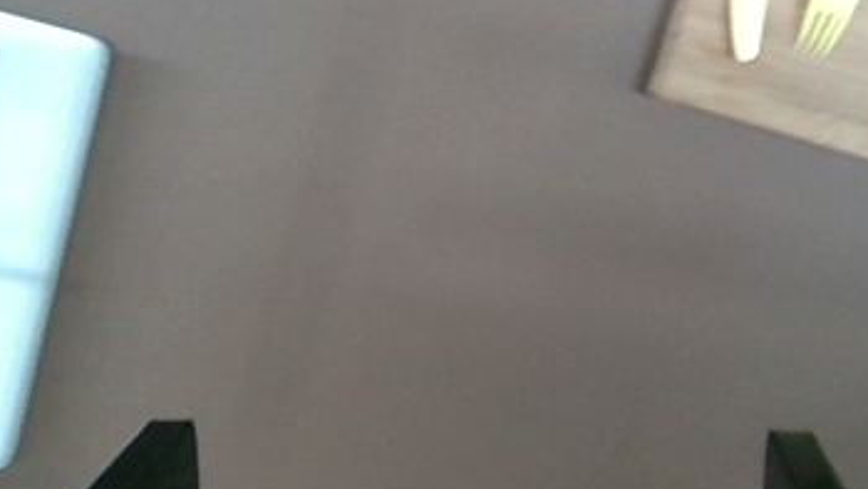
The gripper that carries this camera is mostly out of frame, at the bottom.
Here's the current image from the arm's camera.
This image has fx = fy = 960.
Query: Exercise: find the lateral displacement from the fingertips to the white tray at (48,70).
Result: 23.5 cm to the left.
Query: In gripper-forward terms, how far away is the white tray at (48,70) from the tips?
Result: 31.5 cm.
